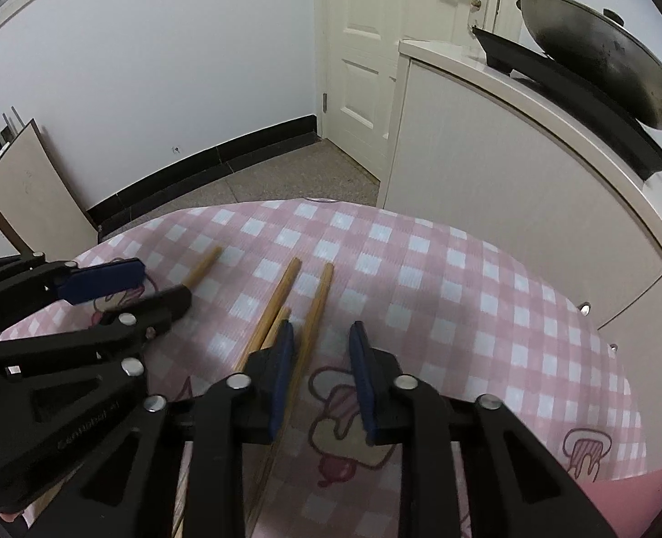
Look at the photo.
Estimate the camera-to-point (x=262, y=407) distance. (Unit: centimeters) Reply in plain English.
Its depth is about 6.9 centimeters.

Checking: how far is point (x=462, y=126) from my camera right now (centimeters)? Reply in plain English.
The camera is 26.6 centimeters from point (x=462, y=126).

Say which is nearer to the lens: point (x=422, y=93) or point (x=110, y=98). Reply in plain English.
Point (x=422, y=93) is closer to the camera.

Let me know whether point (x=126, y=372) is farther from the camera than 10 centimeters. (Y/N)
N

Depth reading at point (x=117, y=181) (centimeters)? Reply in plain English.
It's roughly 103.7 centimeters from the lens.

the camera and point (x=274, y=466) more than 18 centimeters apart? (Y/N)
N

